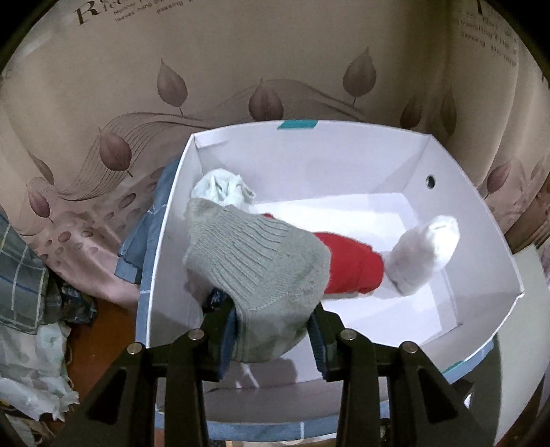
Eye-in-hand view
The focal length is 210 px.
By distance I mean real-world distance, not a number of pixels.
The spot at pixel (366, 185) lies at a distance from the spot at pixel (105, 296) of about 0.651 metres.
The scene depth at the spot at pixel (362, 91) is 0.250 metres.
From the lens, the spot at pixel (188, 307) is about 0.131 metres away.
